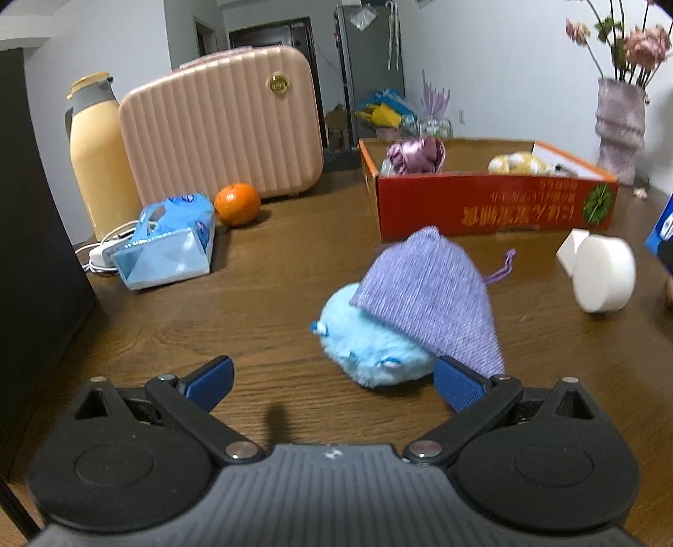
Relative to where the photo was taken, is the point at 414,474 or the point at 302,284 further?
the point at 302,284

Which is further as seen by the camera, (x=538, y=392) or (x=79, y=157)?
(x=79, y=157)

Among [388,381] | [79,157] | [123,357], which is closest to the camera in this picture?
[388,381]

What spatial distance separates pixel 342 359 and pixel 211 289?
0.179 meters

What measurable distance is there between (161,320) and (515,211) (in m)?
0.372

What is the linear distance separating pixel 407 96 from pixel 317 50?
7.004 ft

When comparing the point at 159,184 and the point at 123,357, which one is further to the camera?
the point at 159,184

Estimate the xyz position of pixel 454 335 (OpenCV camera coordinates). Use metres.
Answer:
(0.064, 0.029, 0.156)

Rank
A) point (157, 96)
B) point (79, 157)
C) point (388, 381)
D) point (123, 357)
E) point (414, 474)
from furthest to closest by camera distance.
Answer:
point (79, 157), point (157, 96), point (123, 357), point (388, 381), point (414, 474)

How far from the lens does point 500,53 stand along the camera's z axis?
1.041 m

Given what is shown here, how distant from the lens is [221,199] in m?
0.383

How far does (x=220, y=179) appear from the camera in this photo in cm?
43.2

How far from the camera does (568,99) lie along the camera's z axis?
0.750 metres

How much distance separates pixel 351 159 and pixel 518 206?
980 millimetres

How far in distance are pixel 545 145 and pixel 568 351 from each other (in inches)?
16.71

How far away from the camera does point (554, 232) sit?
30.3 centimetres

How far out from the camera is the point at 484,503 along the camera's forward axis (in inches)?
1.57

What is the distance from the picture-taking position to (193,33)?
2.232m

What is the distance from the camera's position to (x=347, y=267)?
29.0 cm

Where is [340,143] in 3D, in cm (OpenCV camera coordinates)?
(7.8, -186.6, 398.8)

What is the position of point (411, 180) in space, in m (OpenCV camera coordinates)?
(0.072, -0.095, 0.280)

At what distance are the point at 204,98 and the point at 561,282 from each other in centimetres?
48.3

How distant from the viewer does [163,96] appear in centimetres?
34.6
